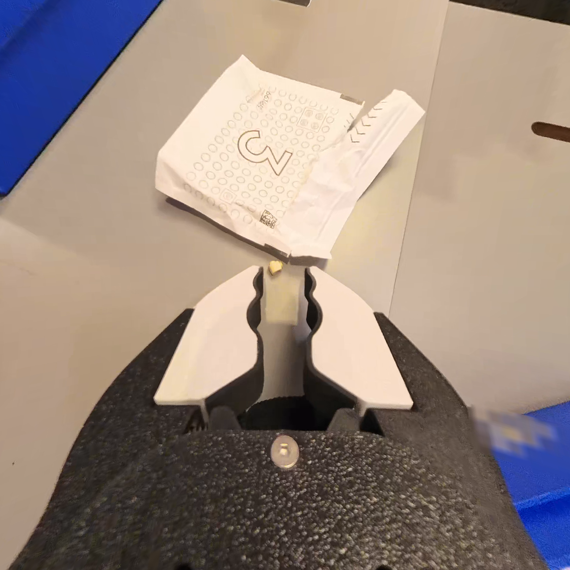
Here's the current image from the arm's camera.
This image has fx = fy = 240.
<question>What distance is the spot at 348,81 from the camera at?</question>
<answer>About 20.5 cm</answer>
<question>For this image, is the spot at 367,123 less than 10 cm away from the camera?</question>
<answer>No</answer>
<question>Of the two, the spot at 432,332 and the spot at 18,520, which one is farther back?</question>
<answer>The spot at 432,332</answer>
